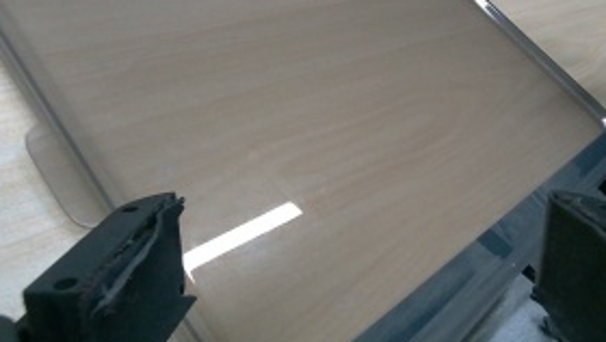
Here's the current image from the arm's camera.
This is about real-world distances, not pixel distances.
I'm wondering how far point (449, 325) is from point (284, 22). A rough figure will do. Just about 17cm.
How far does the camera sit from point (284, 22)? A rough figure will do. About 25cm from the camera.
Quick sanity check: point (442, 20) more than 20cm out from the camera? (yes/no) yes
